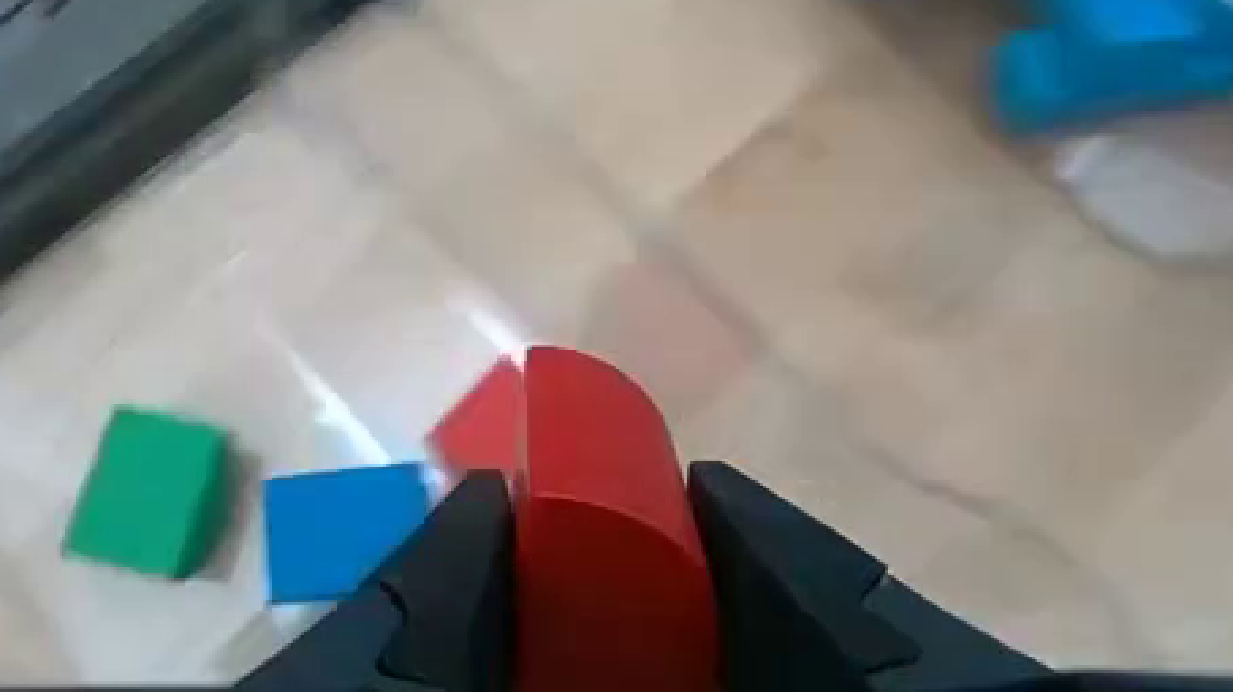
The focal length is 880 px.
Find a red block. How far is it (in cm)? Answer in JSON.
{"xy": [612, 579], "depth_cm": 8.4}
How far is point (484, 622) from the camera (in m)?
0.07
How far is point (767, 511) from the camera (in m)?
0.09
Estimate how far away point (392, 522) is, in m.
0.20
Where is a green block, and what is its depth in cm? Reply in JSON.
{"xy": [153, 500], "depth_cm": 20.7}
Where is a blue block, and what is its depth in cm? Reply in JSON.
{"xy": [340, 514], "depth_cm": 20.7}
